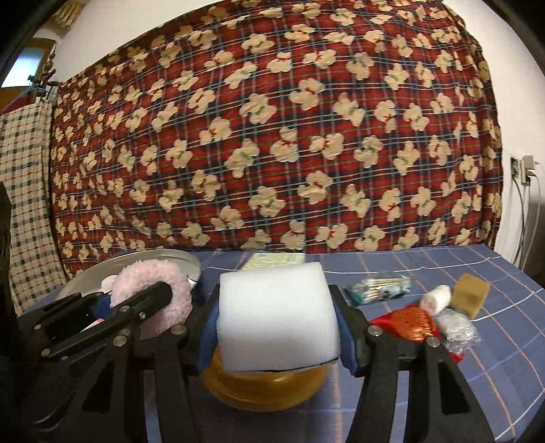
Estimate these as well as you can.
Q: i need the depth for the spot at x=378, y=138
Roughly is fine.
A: 39 cm
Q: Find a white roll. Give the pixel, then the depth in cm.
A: x=435, y=300, 20 cm
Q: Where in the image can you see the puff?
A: x=178, y=284
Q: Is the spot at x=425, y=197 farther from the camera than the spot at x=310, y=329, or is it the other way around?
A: the spot at x=425, y=197
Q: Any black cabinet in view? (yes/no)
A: no
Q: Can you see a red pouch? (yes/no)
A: yes
